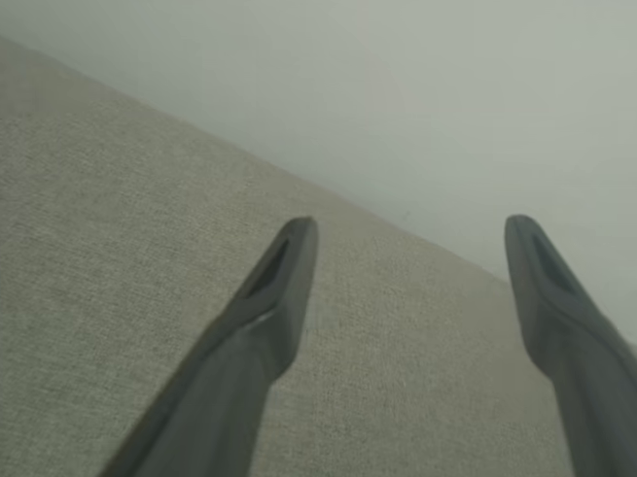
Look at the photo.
The estimated depth of the spot at pixel 338,250 from the camera is 15.8 inches.
In the real scene, the spot at pixel 284,330 and the spot at pixel 17,223 are separated by 9.5 inches, point to point.
The estimated depth of the spot at pixel 300,168 from the camera is 25.3 inches.
The range offset of the spot at pixel 522,395 beyond the spot at pixel 284,330 is 11.3 inches.
From the viewpoint of this photo, the spot at pixel 444,19 is 20.5 inches away.
Of the two, the spot at pixel 17,223 and the spot at pixel 31,460, the farther is the spot at pixel 17,223.
